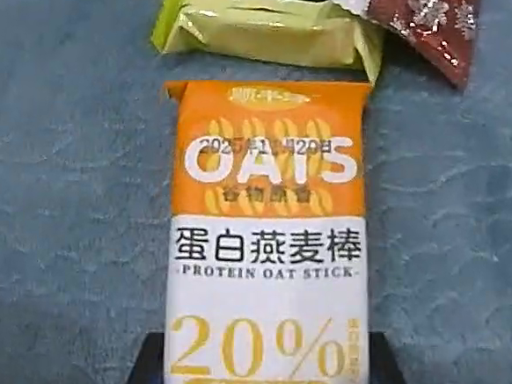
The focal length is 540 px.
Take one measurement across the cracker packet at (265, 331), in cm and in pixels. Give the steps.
Real size ≈ 4.0 cm
Opposite edges: (165, 336), (366, 328)
Apparent size = √((366 − 165)² + (336 − 328)²) = 201 px
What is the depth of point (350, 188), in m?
0.117
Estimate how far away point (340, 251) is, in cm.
11.2
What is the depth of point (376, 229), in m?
0.134
